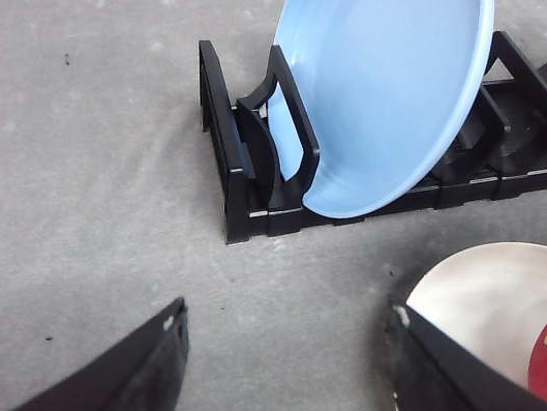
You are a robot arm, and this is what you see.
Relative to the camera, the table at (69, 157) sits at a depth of 35.9 cm.
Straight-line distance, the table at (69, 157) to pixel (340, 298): 22.6 cm.
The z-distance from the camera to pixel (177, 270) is 31.5 cm.
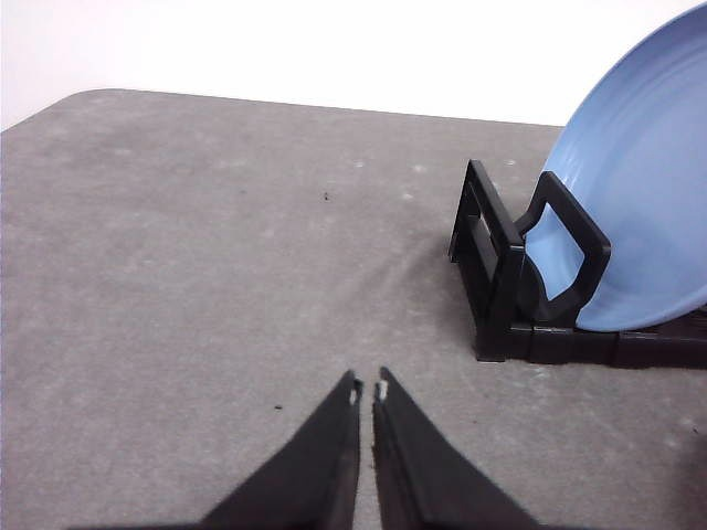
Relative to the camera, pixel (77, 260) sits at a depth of 35.2 cm.
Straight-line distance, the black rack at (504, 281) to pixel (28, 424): 24.5 cm.
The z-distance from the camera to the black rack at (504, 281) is 27.1 cm.
